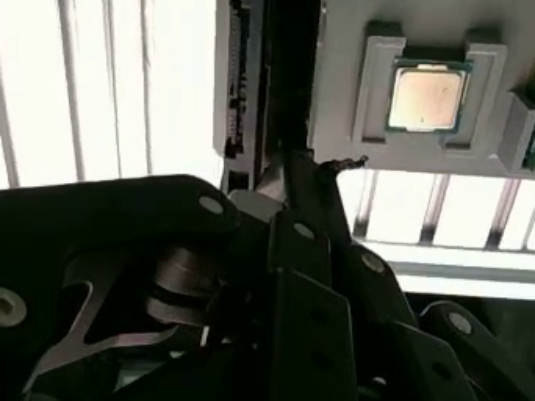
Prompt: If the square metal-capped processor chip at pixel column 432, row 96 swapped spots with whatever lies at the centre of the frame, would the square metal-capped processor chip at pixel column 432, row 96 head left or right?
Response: Left

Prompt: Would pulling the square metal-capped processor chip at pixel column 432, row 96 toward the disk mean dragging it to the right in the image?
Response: No

